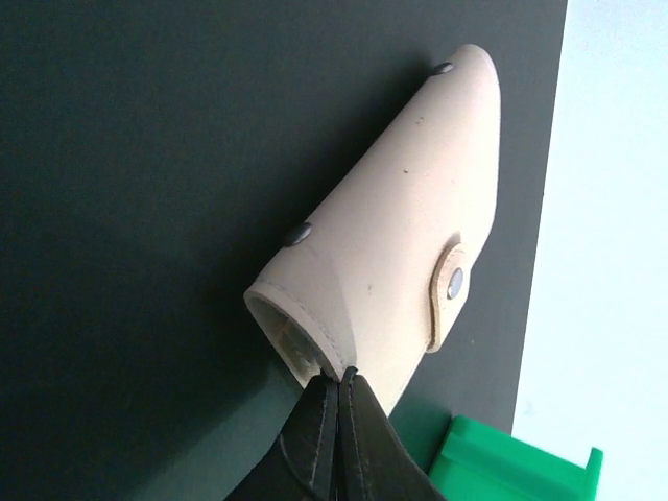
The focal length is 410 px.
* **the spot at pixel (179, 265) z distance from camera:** 2.9 inches.
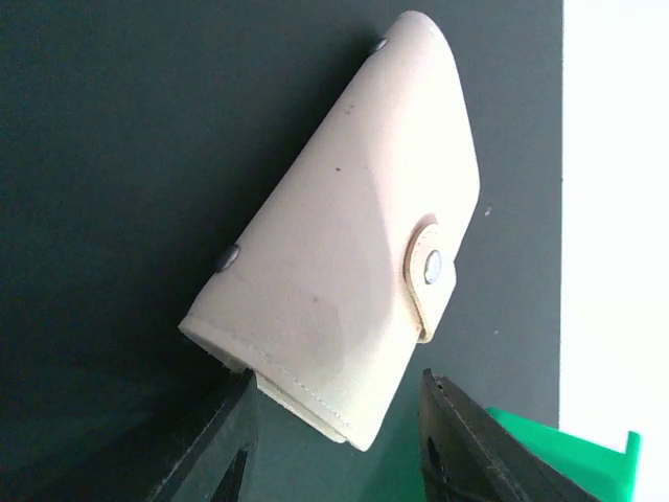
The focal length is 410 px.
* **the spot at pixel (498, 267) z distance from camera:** 9.8 inches.
